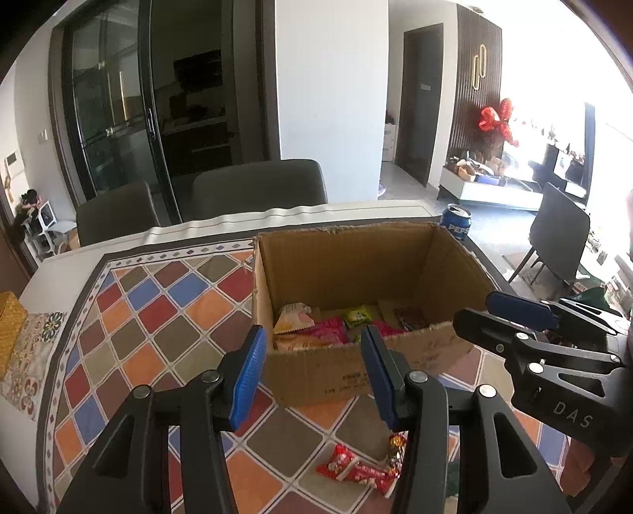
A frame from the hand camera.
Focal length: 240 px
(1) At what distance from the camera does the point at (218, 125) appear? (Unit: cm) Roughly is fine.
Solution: Maybe 256 cm.
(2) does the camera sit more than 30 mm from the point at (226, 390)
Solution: yes
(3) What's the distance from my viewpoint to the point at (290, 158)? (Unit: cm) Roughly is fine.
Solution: Its depth is about 123 cm.
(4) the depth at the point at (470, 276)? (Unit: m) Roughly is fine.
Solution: Approximately 0.23 m.
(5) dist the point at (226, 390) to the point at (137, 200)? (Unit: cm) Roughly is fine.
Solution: About 81 cm apart.
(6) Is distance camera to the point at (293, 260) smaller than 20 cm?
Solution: no
